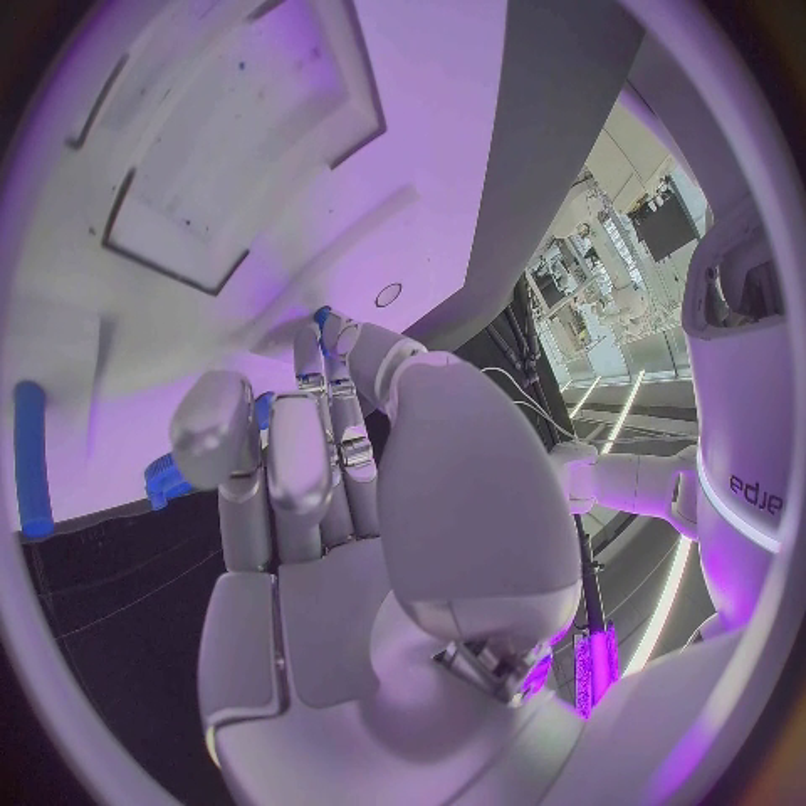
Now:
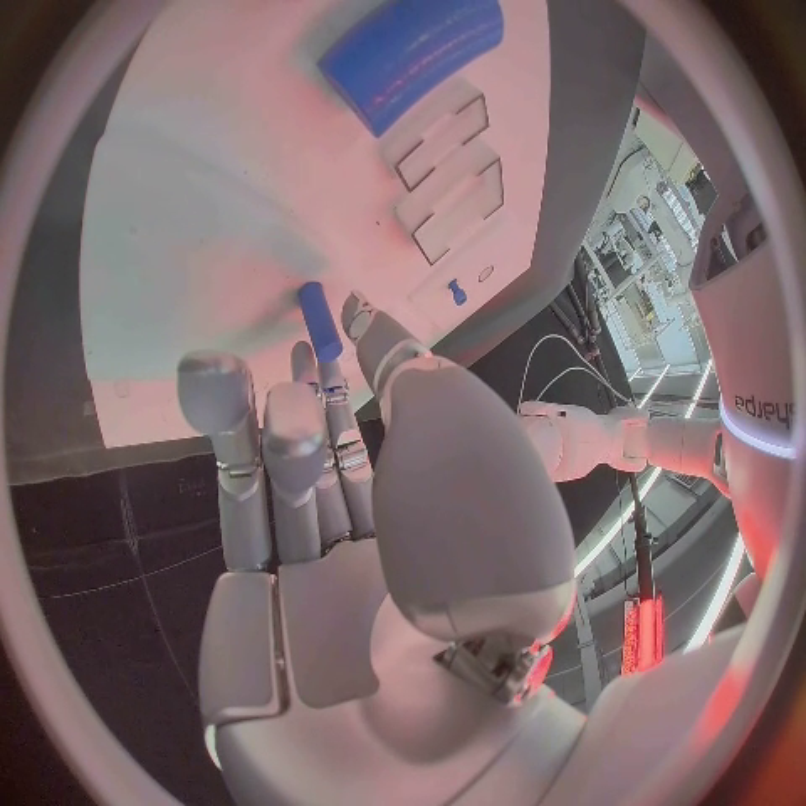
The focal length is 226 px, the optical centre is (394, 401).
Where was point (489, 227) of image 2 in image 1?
[383, 211]
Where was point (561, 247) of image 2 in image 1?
[503, 269]
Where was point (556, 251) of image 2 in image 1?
[500, 267]
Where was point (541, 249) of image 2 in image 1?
[480, 263]
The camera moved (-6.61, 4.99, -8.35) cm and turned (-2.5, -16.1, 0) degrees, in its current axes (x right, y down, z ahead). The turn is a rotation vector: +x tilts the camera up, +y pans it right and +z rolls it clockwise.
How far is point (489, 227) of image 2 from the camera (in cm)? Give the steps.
Match in image 1: (383, 211)
Lens distortion: too large to triangulate
Depth ≈ 17.3 cm
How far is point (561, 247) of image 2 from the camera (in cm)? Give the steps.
Match in image 1: (503, 269)
Lens distortion: too large to triangulate
Depth ≈ 28.5 cm
